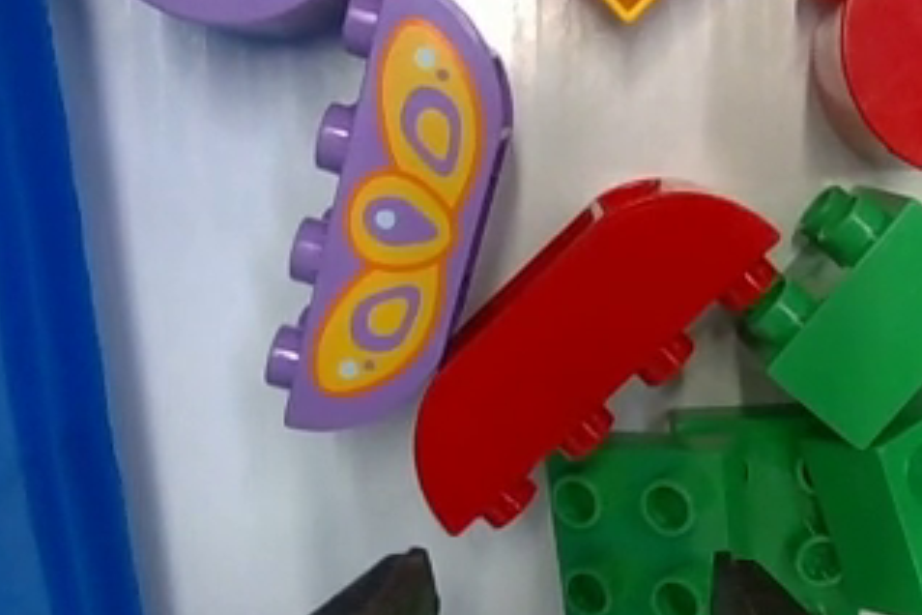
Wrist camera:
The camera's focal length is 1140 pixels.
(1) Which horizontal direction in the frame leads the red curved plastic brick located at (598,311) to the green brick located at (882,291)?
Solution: right
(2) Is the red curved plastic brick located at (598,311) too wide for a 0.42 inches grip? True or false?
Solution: true
